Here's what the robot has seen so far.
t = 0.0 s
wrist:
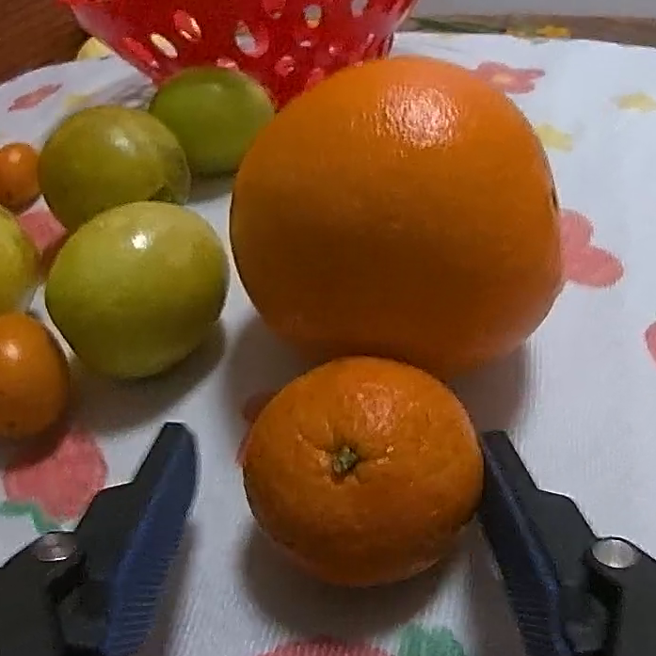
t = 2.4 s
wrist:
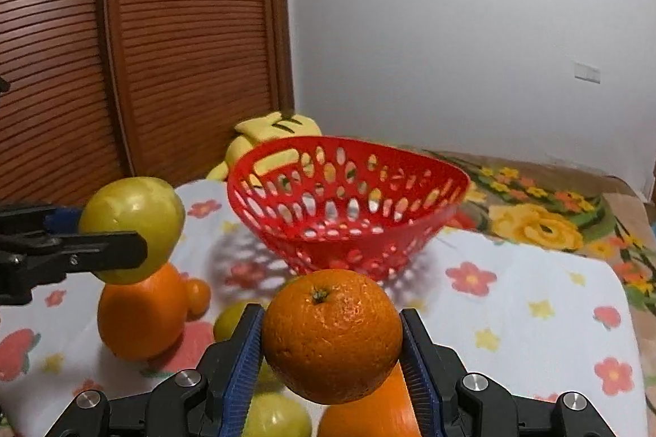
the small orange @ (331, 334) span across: 43 mm
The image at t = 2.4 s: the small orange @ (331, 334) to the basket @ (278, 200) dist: 319 mm
